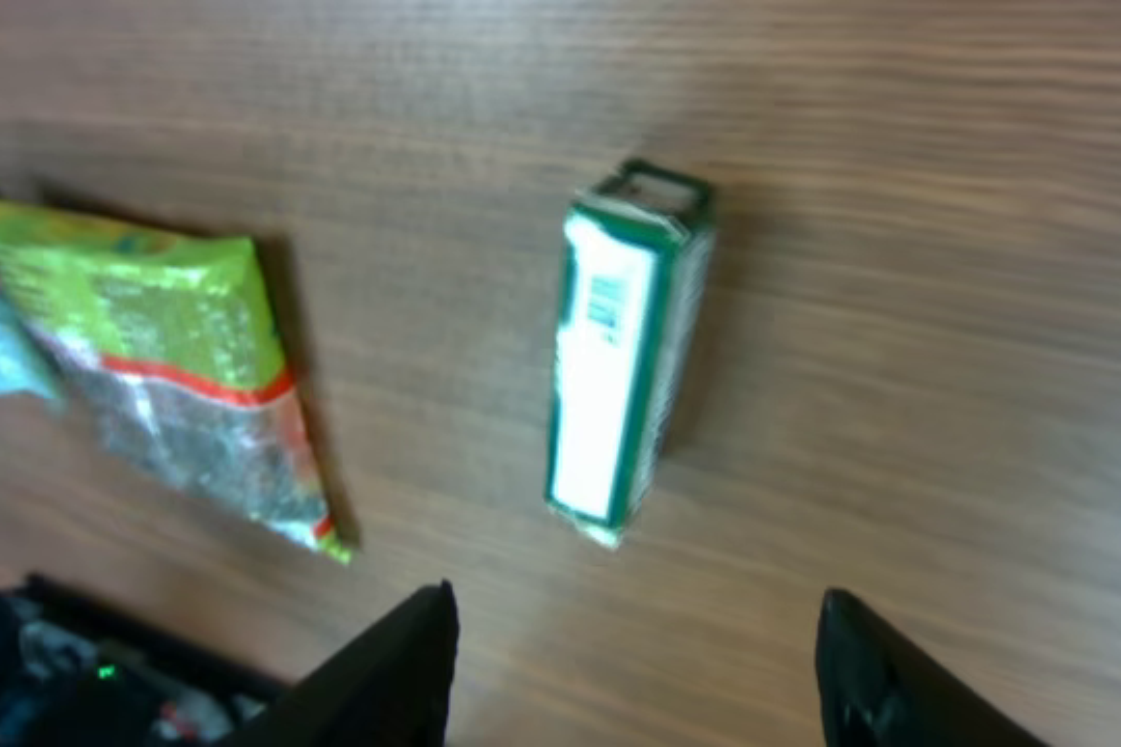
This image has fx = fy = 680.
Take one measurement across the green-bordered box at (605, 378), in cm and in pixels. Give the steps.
Actual size ~ 9.9 cm
Opposite edges: (573, 519), (654, 168)
Size in pixels = sqrt((654 - 573)**2 + (519 - 168)**2) = 360 px
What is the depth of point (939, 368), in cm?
16.3
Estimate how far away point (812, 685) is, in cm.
24.3
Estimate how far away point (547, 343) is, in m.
0.206
